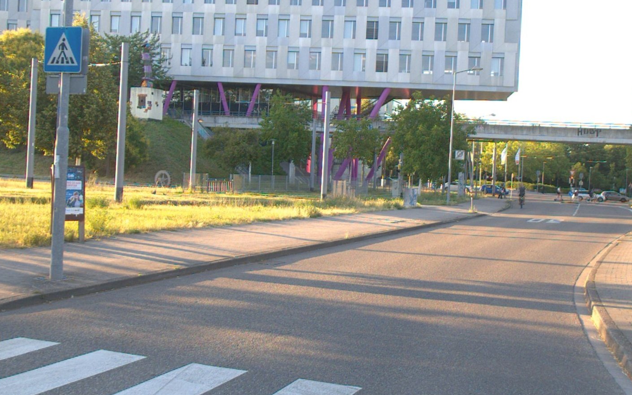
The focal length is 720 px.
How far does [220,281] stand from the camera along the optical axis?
34.7ft

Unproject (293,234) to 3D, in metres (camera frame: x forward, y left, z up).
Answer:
(17.84, 0.56, -0.87)

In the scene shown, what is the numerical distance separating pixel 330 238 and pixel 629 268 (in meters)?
7.06

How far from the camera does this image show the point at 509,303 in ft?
30.4

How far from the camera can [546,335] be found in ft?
23.8

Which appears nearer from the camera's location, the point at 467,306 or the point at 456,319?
the point at 456,319

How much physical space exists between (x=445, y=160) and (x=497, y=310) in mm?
47784

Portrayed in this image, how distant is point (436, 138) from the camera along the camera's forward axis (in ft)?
173

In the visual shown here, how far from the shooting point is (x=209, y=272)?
38.3ft

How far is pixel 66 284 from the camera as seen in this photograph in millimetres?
9178

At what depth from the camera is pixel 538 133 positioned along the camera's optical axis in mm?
69080

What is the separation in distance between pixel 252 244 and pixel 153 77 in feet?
205

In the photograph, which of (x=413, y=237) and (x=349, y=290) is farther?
(x=413, y=237)

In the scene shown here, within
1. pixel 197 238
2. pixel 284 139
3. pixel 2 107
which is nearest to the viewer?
pixel 197 238

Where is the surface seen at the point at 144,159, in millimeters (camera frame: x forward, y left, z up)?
(61034, 14468, 3087)

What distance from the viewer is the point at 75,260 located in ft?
36.7

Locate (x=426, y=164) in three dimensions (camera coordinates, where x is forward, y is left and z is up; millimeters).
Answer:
(53201, -8174, 2315)

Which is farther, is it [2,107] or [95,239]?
[2,107]

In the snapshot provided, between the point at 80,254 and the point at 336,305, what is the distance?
200 inches

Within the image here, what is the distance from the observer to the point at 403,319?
801 cm

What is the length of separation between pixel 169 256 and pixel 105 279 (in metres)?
2.52

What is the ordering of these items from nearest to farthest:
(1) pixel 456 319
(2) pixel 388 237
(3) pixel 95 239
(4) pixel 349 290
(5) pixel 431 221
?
(1) pixel 456 319 < (4) pixel 349 290 < (3) pixel 95 239 < (2) pixel 388 237 < (5) pixel 431 221

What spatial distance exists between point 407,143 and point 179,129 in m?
27.8
